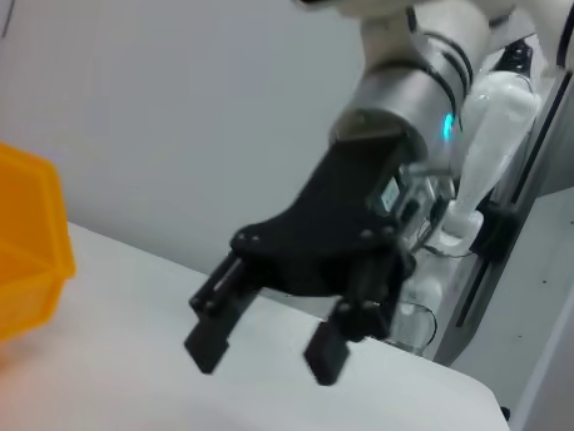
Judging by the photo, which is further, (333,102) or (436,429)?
(333,102)

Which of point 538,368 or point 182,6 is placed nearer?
point 182,6

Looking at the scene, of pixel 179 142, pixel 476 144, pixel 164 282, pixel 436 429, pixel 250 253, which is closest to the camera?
pixel 250 253

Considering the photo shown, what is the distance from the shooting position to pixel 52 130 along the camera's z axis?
33.11 inches

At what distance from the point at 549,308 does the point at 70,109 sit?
155.3cm

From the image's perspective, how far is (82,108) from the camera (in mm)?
836

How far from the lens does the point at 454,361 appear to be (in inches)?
82.16

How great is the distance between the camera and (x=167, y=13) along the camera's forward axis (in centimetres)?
81.7

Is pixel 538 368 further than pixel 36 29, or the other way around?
pixel 538 368

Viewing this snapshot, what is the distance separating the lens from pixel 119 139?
2.744ft

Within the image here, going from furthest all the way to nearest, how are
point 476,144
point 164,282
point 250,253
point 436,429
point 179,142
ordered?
point 476,144 → point 179,142 → point 164,282 → point 436,429 → point 250,253

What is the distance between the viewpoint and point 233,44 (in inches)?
32.09

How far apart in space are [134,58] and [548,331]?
155.9cm

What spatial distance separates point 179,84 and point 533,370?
156.3 cm

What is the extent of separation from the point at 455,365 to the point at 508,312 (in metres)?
0.199

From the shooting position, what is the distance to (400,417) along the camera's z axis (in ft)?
2.026

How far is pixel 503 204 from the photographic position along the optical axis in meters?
2.057

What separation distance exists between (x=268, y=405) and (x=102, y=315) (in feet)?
0.504

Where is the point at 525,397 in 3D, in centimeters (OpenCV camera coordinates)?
(63.9, 49.1, 207.4)

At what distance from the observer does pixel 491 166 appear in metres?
1.925

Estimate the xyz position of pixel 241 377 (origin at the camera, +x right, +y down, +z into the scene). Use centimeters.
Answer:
(-3.5, 12.4, 58.0)

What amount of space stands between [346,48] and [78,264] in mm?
355

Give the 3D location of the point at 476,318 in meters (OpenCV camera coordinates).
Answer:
(0.510, 0.279, 2.073)
